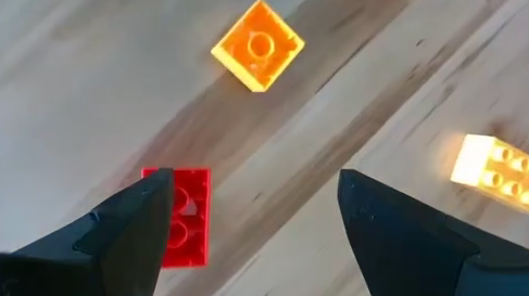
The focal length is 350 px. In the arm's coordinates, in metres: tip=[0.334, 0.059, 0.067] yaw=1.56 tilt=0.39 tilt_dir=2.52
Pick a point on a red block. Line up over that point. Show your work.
Red block: pixel (188, 240)
Spot straight below the gripper: (214, 156)
Error right in the picture ≈ -0.017 m
Error up in the picture ≈ -0.037 m
Picture right, in the arm's axes = (cos(yaw), sin(yaw)) = (cos(1.56), sin(1.56)) = (0.011, 1.000)
Picture up, in the arm's axes = (-sin(yaw), cos(yaw)) = (-1.000, 0.011)
Move = error right · picture right + error up · picture up = -0.017 · (0.011, 1.000) + (-0.037) · (-1.000, 0.011) = (0.037, -0.017) m
New position = tip + move = (0.334, 0.059) + (0.037, -0.017) = (0.371, 0.042) m
Length of the move = √(0.037² + (-0.017)²) = 0.041 m
Lined up before moving (within 0.02 m)? 0.041 ≥ 0.02, so no
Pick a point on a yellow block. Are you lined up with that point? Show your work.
Yellow block: pixel (494, 169)
Spot straight below the gripper: (214, 156)
Error right in the picture ≈ 0.169 m
Error up in the picture ≈ -0.012 m
Picture right, in the arm's axes = (cos(yaw), sin(yaw)) = (cos(1.56), sin(1.56)) = (0.011, 1.000)
Picture up, in the arm's axes = (-sin(yaw), cos(yaw)) = (-1.000, 0.011)
Move = error right · picture right + error up · picture up = 0.169 · (0.011, 1.000) + (-0.012) · (-1.000, 0.011) = (0.014, 0.169) m
New position = tip + move = (0.334, 0.059) + (0.014, 0.169) = (0.348, 0.228) m
Length of the move = √(0.014² + 0.169²) = 0.170 m
Lined up (within 0.02 m)? 0.170 ≥ 0.02, so no
